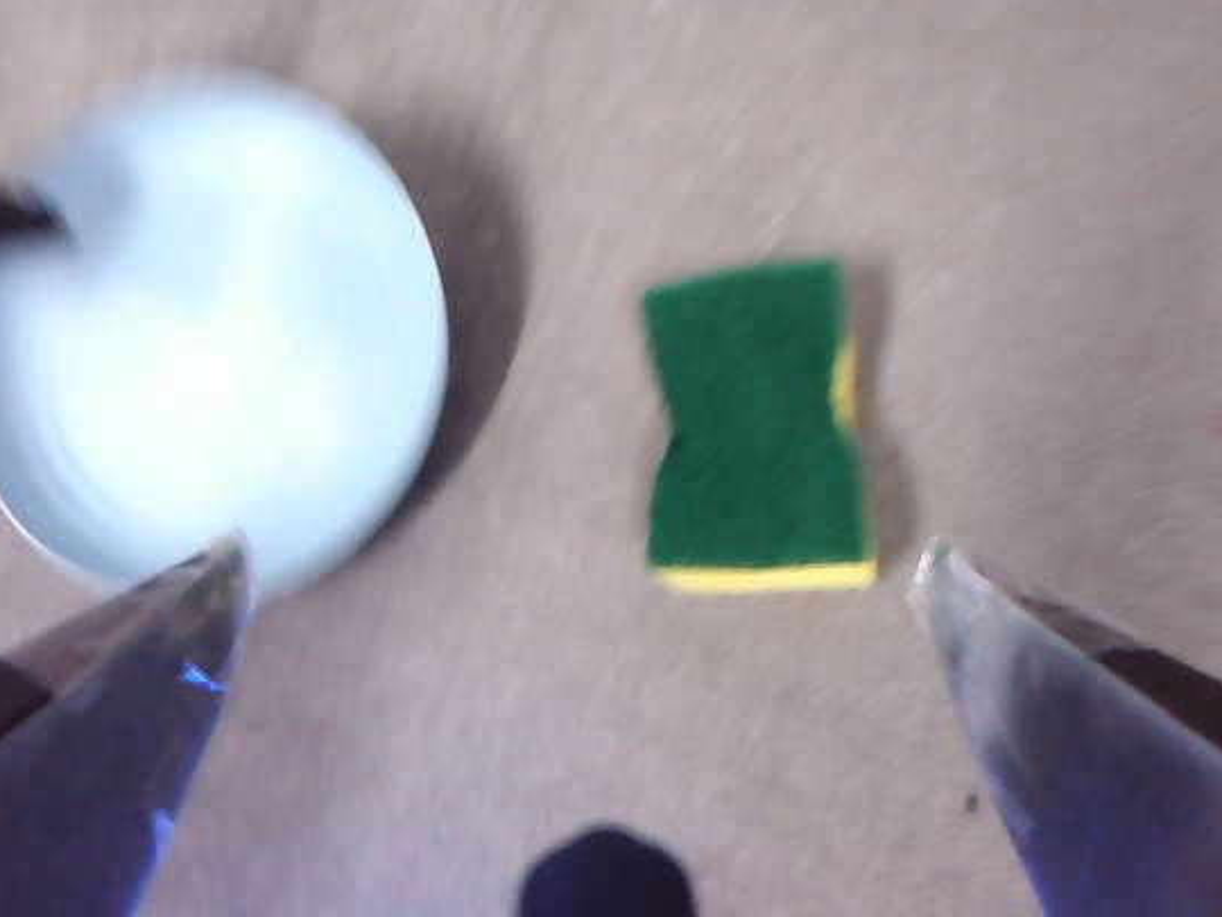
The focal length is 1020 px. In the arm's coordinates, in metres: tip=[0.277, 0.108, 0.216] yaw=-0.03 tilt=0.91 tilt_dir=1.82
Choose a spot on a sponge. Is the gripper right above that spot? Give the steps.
Sponge: pixel (761, 424)
Going straight down, the gripper lands at: (812, 763)
Gap right in the image ≈ -0.002 m
Gap up in the image ≈ 0.093 m
Image right, in the arm's axes = (cos(yaw), sin(yaw)) = (cos(-0.03), sin(-0.03)) = (1.000, -0.030)
Image up, in the arm's axes = (-sin(yaw), cos(yaw)) = (0.030, 1.000)
Move = gap right × image right + gap up × image up = -0.002 × (1.000, -0.030) + 0.093 × (0.030, 1.000) = (0.001, 0.093) m
New position = tip + move = (0.277, 0.108) + (0.001, 0.093) = (0.278, 0.201) m
Length of the move = √(0.001² + 0.093²) = 0.093 m
Lined up (within 0.02 m)? 0.093 ≥ 0.02, so no
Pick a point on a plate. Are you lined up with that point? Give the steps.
Plate: pixel (209, 343)
Going straight down, the gripper lands at: (812, 763)
Gap right in the image ≈ -0.234 m
Gap up in the image ≈ 0.173 m
Image right, in the arm's axes = (cos(yaw), sin(yaw)) = (cos(-0.03), sin(-0.03)) = (1.000, -0.030)
Image up, in the arm's axes = (-sin(yaw), cos(yaw)) = (0.030, 1.000)
Move = gap right × image right + gap up × image up = -0.234 × (1.000, -0.030) + 0.173 × (0.030, 1.000) = (-0.229, 0.180) m
New position = tip + move = (0.277, 0.108) + (-0.229, 0.180) = (0.048, 0.288) m
Length of the move = √((-0.229)² + 0.180²) = 0.291 m
Lined up (within 0.02 m)? 0.291 ≥ 0.02, so no
